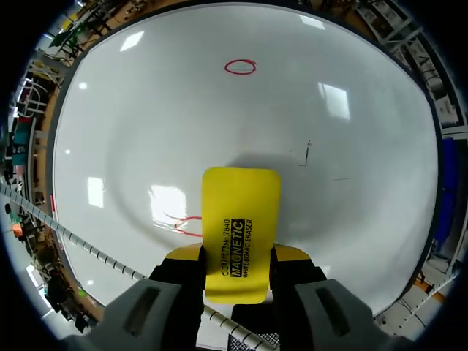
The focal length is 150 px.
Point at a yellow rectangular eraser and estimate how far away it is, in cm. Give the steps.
Position in the image: (241, 212)
Edge pixels: (202, 235), (276, 235)
Size in the image = 276 - 202 = 74 px
True size ~ 4.4 cm
Depth = focal length * true size / size in the image = 150 * 4.4 / 74 = 8.9 cm
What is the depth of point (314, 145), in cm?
12.6
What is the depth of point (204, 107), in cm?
12.7
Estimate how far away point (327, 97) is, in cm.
12.2
